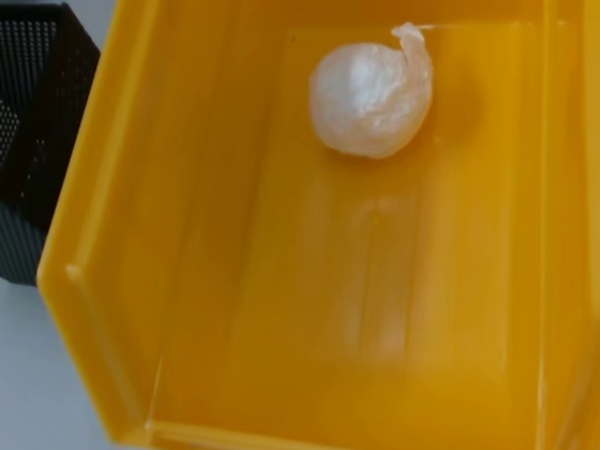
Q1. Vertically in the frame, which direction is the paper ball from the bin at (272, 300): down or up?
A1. up

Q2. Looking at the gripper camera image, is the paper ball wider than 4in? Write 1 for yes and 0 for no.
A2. 0

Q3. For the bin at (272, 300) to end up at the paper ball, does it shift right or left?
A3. right

